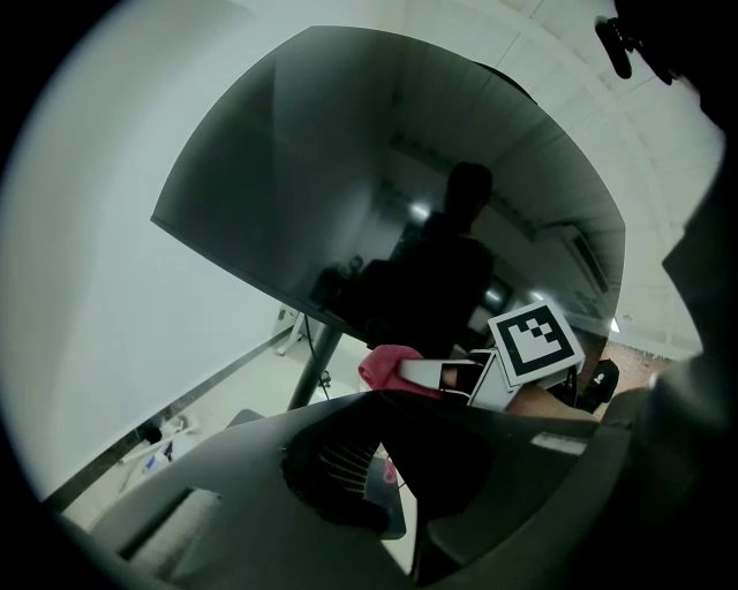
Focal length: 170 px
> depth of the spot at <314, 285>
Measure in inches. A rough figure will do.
It's roughly 9 inches from the lens.
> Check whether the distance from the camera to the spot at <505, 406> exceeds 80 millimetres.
yep
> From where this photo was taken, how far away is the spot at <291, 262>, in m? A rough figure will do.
0.23 metres, roughly.
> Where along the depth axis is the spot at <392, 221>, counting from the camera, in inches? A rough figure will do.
Somewhere near 9 inches.
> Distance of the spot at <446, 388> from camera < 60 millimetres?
nope
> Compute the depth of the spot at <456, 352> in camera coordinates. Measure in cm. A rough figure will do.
The camera is 24 centimetres from the spot at <456, 352>.
